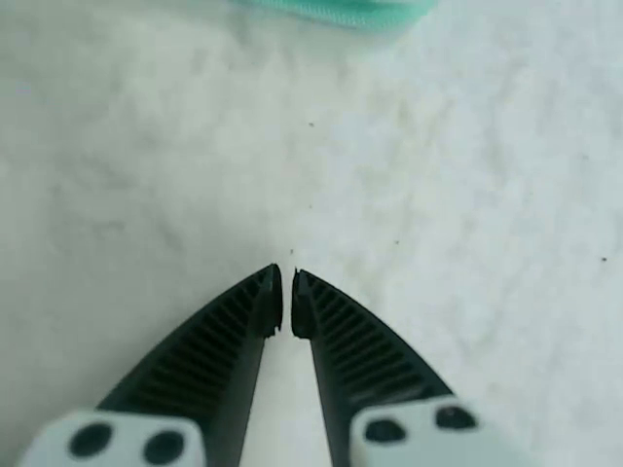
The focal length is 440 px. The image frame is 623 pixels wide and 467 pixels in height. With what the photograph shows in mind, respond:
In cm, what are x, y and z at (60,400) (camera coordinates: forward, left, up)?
(15.0, 8.9, -5.7)

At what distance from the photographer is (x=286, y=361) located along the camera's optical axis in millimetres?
168

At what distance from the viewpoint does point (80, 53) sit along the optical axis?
6.47 inches

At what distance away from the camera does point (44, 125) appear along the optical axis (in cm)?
15.9

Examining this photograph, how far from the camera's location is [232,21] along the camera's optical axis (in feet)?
0.58

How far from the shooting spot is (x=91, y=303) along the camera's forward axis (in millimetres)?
155

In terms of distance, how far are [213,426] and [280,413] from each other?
0.289ft

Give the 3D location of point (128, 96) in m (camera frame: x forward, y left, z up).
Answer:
(0.165, 0.072, 0.051)

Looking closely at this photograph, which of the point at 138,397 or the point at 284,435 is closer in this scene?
the point at 138,397

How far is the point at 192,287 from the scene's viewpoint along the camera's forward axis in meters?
0.16

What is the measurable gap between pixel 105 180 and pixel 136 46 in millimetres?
53

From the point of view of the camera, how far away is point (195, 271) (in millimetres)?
164

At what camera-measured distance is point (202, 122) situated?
0.559ft

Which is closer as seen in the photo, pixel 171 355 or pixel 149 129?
pixel 171 355

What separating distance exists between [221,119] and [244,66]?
0.080 ft

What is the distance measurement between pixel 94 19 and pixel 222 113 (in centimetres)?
5.8

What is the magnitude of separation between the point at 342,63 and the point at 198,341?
0.449 feet

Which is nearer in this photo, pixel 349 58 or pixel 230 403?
pixel 230 403

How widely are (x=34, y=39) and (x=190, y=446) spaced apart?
6.44 inches

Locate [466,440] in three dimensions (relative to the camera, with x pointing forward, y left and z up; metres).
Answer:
(0.073, -0.024, -0.034)

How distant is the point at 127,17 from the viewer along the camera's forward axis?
16.9 centimetres
